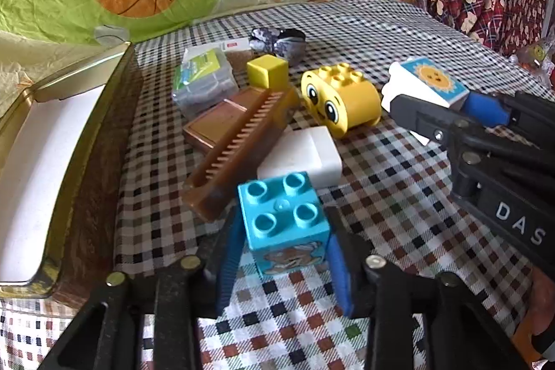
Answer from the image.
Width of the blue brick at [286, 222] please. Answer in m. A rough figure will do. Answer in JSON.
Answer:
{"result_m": 0.03}
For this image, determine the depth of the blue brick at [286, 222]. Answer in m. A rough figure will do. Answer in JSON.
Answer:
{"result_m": 0.09}
